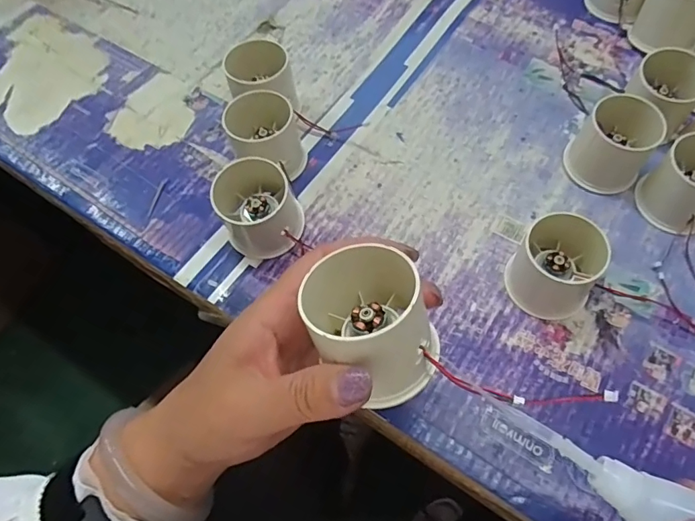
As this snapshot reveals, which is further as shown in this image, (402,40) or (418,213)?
(402,40)

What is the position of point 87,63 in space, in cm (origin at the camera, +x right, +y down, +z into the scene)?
(-23.6, -18.0, 46.6)

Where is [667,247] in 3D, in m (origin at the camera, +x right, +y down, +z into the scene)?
(0.229, -0.009, 0.343)

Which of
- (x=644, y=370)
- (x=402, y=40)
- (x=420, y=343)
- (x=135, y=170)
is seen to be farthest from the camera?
(x=402, y=40)

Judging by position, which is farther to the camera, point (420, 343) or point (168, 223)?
point (168, 223)

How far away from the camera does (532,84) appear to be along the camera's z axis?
0.418 m

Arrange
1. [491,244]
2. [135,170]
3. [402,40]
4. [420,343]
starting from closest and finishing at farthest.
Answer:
[420,343], [491,244], [135,170], [402,40]

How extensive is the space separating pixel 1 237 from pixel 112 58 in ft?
2.495

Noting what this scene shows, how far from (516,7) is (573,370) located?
0.340 m

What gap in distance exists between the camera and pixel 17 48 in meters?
0.481

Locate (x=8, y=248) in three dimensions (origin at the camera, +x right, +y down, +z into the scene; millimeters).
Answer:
(-700, -26, 1068)

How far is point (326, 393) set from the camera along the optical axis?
0.638 feet

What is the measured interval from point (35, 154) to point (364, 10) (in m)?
0.315

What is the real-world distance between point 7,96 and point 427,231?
0.392 meters

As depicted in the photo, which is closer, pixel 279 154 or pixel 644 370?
pixel 644 370

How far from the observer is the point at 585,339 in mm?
319

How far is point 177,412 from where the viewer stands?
9.26 inches

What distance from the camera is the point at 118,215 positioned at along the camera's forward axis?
15.35 inches

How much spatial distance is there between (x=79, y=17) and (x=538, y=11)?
0.442 meters

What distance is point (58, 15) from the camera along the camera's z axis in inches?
19.84

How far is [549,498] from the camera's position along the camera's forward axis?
0.279 m

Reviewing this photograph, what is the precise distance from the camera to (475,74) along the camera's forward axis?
1.403ft
